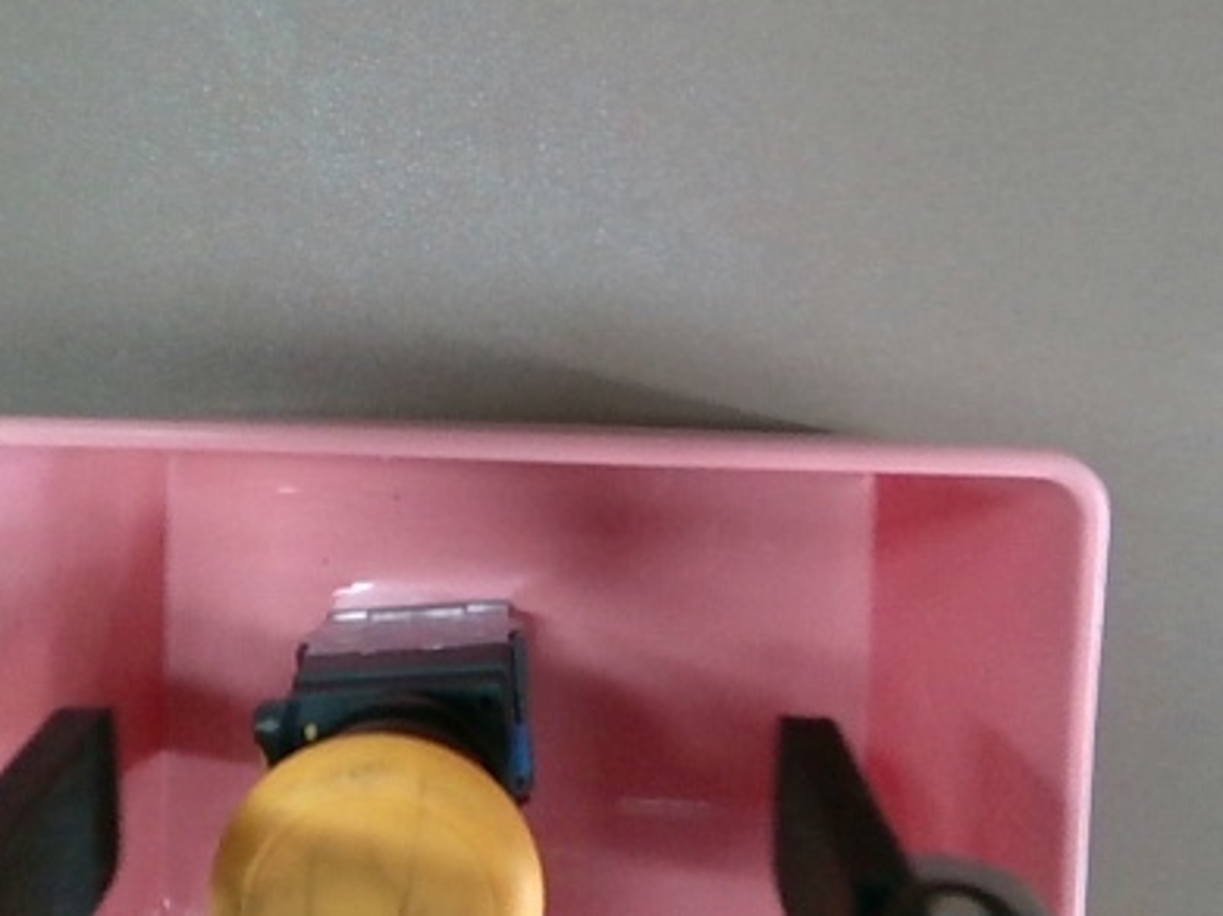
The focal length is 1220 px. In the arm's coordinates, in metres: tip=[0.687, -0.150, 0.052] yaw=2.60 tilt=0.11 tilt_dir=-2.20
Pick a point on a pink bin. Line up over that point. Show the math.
Pink bin: pixel (707, 581)
Where the gripper would land: (458, 754)
Error right in the image ≈ 0.043 m
Error up in the image ≈ 0.011 m
Image right, in the arm's axes = (cos(yaw), sin(yaw)) = (cos(2.60), sin(2.60)) = (-0.857, 0.516)
Image up, in the arm's axes = (-sin(yaw), cos(yaw)) = (-0.516, -0.857)
Move = error right · image right + error up · image up = 0.043 · (-0.857, 0.516) + 0.011 · (-0.516, -0.857) = (-0.043, 0.013) m
New position = tip + move = (0.687, -0.150) + (-0.043, 0.013) = (0.644, -0.137) m
Length of the move = √((-0.043)² + 0.013²) = 0.045 m
Lined up already (within 0.02 m)? 0.045 ≥ 0.02, so no
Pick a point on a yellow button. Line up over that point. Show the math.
Yellow button: pixel (381, 873)
Where the gripper would land: (458, 754)
Error right in the image ≈ -0.008 m
Error up in the image ≈ -0.005 m
Image right, in the arm's axes = (cos(yaw), sin(yaw)) = (cos(2.60), sin(2.60)) = (-0.857, 0.516)
Image up, in the arm's axes = (-sin(yaw), cos(yaw)) = (-0.516, -0.857)
Move = error right · image right + error up · image up = -0.008 · (-0.857, 0.516) + (-0.005) · (-0.516, -0.857) = (0.009, 0.000) m
New position = tip + move = (0.687, -0.150) + (0.009, 0.000) = (0.696, -0.150) m
Length of the move = √(0.009² + 0.000²) = 0.009 m
Lined up already (within 0.02 m)? 0.009 < 0.02, so yes
